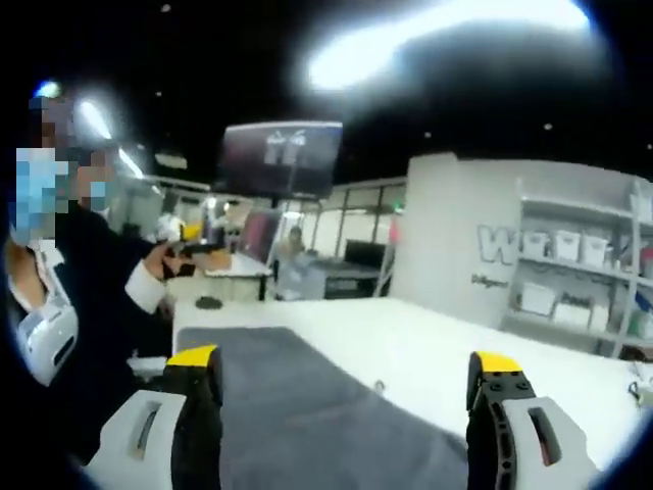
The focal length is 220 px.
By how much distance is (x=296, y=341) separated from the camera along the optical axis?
612 mm

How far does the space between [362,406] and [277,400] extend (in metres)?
0.164

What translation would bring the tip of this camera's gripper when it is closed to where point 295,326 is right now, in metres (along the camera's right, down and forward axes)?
(-0.174, 0.209, 0.617)

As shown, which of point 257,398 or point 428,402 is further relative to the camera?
point 428,402

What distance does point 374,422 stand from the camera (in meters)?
0.293

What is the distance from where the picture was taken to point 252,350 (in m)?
0.462

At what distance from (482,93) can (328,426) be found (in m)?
2.168

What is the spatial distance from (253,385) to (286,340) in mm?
271

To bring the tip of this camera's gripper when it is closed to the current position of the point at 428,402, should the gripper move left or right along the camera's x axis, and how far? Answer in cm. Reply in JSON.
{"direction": "right", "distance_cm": 19.0}

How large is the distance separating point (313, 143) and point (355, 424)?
957 mm

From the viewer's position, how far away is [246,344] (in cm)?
48.3

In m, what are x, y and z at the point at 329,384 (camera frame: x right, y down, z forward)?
(-0.024, 0.283, 0.408)

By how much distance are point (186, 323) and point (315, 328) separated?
474 mm

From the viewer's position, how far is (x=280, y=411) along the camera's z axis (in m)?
0.272

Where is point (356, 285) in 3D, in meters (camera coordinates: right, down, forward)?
(0.200, 0.393, 2.629)

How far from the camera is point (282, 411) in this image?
0.274 m

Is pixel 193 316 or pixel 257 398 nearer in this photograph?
pixel 257 398

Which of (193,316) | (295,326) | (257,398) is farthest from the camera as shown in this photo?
(295,326)

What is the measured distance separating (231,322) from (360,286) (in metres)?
2.127

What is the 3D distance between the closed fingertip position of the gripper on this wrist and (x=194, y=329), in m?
0.521

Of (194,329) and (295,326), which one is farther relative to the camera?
(295,326)

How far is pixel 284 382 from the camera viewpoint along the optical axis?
0.370 m

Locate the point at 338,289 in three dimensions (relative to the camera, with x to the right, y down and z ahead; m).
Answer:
(-0.024, 0.441, 2.620)

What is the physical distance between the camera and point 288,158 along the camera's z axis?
850 mm

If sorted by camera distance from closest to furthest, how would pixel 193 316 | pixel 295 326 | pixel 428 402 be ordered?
1. pixel 428 402
2. pixel 193 316
3. pixel 295 326

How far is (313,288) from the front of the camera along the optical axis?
2.755 meters
